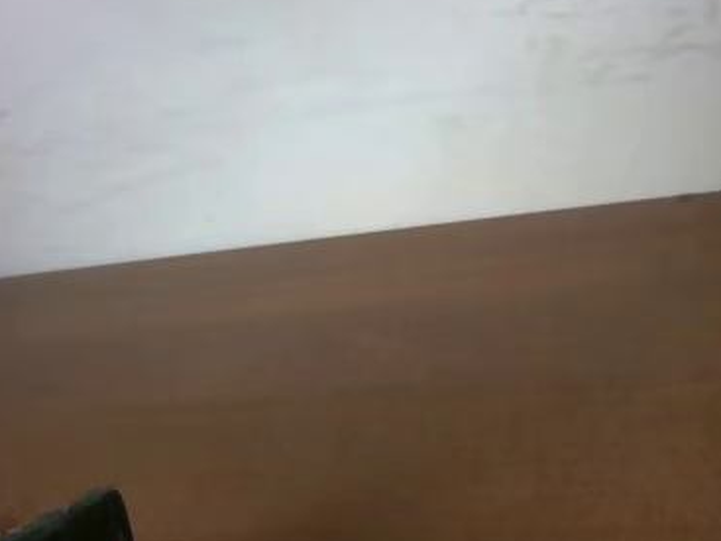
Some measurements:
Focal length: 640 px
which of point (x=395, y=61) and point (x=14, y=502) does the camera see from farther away point (x=395, y=61)
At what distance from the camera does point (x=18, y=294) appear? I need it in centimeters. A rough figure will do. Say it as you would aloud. seventy-two centimetres
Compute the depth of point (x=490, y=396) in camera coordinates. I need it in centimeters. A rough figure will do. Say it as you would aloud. thirty-eight centimetres
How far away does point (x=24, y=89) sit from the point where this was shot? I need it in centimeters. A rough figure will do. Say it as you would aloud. sixty-seven centimetres
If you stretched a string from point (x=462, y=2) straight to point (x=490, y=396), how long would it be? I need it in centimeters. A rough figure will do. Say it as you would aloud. thirty-four centimetres
